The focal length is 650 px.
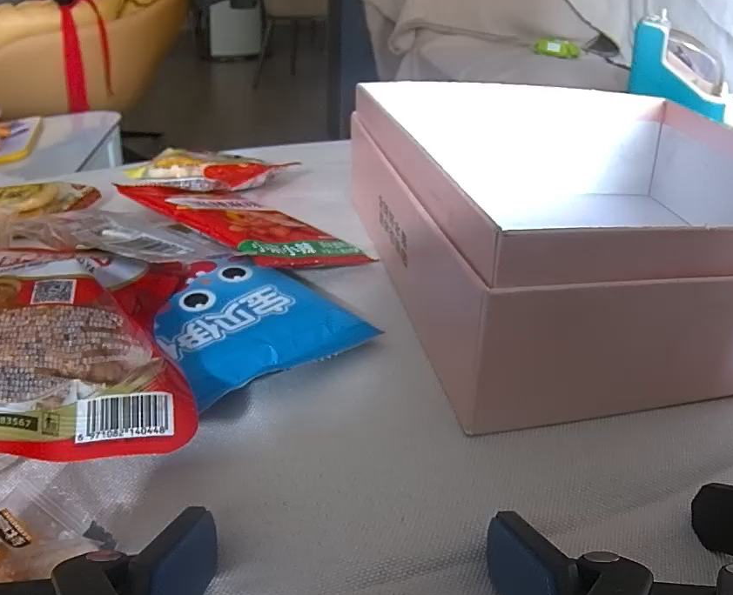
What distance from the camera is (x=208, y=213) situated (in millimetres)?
291

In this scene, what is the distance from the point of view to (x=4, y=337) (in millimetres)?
168

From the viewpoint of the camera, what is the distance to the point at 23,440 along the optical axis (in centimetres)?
14.7

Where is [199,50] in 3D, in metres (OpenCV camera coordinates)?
(-1.041, -1.601, 3.862)

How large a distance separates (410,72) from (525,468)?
152.5cm

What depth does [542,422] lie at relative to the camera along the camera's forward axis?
200 millimetres

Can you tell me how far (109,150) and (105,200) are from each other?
69.9cm

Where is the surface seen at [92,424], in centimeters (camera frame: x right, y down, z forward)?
(-7.2, 3.2, 15.8)

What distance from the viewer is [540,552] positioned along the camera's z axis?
0.11 meters

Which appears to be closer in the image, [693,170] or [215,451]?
[215,451]

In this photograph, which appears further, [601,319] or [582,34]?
[582,34]

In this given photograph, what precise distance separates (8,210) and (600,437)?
0.31 m

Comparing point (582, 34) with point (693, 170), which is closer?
point (693, 170)

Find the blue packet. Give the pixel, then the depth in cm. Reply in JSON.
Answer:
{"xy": [259, 329], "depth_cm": 22.2}

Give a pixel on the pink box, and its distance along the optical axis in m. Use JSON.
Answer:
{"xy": [651, 320], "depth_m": 0.189}

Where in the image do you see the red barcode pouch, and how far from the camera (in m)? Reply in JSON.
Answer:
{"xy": [24, 355], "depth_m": 0.164}

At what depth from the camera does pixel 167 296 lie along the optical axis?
9.33 inches

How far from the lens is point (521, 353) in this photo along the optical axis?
18.5cm

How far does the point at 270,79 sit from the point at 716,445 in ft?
10.77

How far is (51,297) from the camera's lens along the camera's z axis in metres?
0.18
